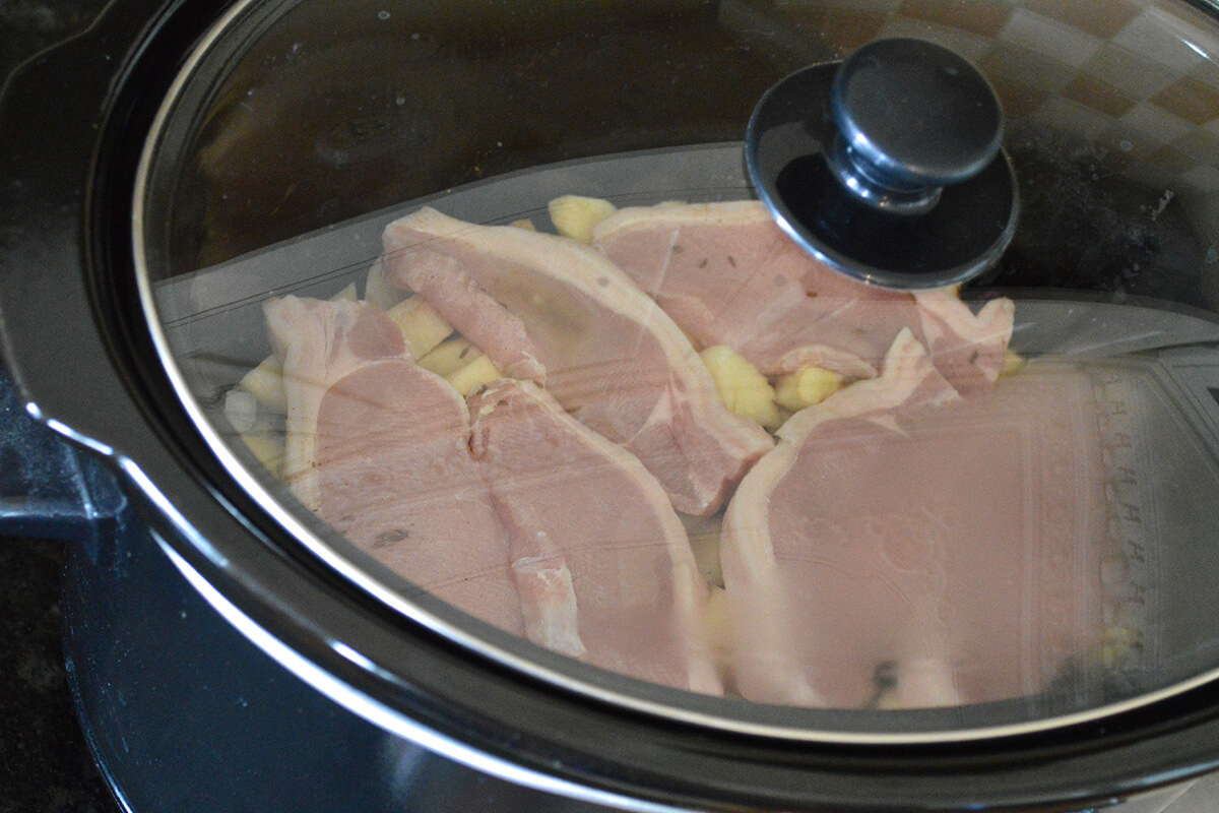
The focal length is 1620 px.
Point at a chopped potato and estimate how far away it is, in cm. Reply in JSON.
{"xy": [743, 386], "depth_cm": 36.8}
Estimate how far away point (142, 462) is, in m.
0.31
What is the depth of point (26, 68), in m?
0.35
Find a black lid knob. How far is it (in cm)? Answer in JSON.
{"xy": [889, 164], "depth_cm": 33.3}
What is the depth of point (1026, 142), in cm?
40.2
